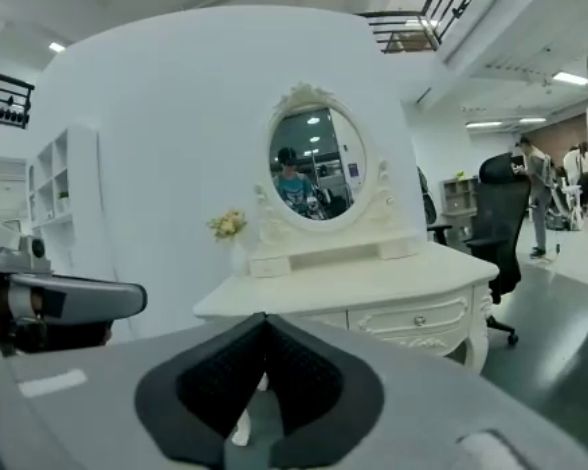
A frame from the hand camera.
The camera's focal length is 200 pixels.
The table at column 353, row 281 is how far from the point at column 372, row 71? Somewhere around 95.9 cm.
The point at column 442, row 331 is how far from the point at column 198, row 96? Somewhere around 147.1 cm.
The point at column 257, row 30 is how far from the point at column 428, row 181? Somewhere around 348.3 cm.
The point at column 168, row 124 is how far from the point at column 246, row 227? Somewhere around 77.5 cm.
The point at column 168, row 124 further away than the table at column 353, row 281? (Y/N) Y
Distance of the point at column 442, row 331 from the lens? Somewhere near 52.4 cm.
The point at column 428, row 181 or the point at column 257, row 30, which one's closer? Should be the point at column 257, row 30.
